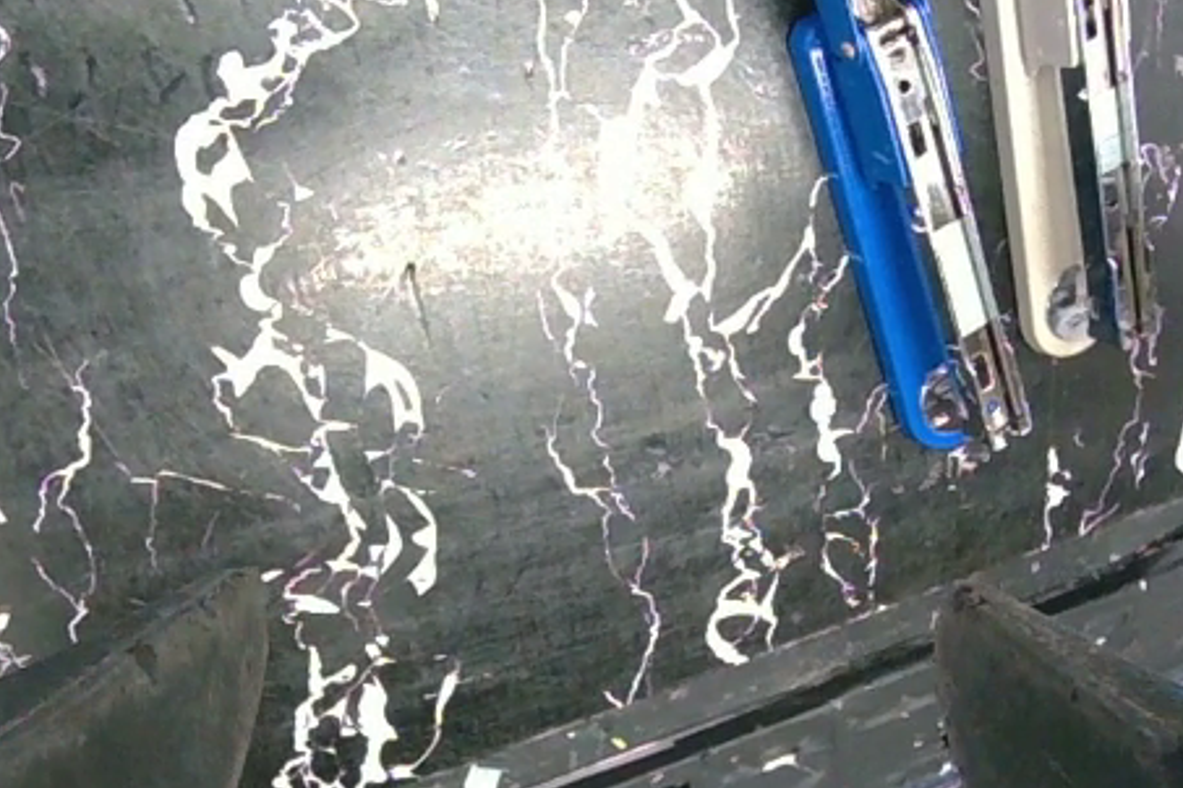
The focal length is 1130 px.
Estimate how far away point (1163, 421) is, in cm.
43.3
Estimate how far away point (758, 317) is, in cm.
34.7
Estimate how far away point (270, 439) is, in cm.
30.6
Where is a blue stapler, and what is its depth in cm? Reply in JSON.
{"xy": [860, 48], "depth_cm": 29.6}
